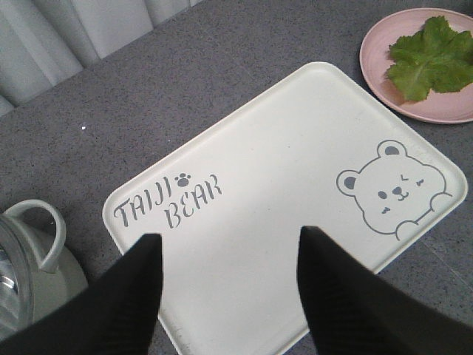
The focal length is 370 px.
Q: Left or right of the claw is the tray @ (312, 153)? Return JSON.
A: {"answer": "right"}
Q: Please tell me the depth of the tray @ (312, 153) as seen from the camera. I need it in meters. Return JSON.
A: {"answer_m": 0.474}
